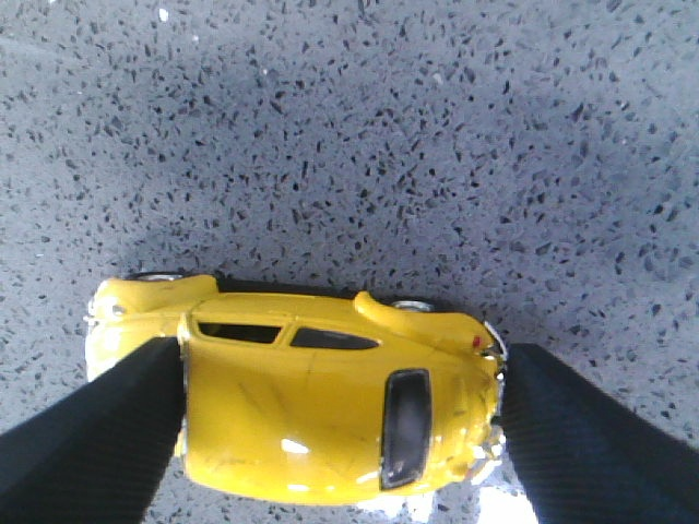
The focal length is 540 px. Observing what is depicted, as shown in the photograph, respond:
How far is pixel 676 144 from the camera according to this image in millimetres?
126

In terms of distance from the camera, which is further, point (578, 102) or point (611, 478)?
point (578, 102)

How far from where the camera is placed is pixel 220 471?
0.333ft

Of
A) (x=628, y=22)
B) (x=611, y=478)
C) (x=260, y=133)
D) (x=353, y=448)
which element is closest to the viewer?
(x=611, y=478)

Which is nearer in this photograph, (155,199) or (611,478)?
(611,478)

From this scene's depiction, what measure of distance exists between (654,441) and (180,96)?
0.436 feet

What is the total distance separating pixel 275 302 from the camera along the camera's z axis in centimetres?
12.4

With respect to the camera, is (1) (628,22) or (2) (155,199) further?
(2) (155,199)

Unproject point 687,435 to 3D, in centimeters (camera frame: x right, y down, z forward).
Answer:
(8.5, 4.6, 13.4)

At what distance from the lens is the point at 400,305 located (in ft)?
0.457

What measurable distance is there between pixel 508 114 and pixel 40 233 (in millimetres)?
137

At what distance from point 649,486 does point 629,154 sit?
3.38 inches

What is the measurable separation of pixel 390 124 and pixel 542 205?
4.3 centimetres

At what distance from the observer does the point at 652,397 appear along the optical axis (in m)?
0.135

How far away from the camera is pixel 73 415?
8.1cm

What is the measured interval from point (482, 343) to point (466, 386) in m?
0.011

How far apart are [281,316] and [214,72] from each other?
2.82 inches

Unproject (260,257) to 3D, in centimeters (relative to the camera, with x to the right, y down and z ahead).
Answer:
(-2.4, 0.2, 14.9)

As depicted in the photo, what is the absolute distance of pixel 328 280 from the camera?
0.147m

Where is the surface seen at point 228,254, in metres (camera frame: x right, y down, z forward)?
(-0.033, 0.002, 0.151)

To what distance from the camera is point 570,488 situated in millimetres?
87

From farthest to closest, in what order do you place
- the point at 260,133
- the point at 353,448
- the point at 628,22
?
1. the point at 260,133
2. the point at 628,22
3. the point at 353,448

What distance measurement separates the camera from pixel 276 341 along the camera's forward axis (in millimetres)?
109
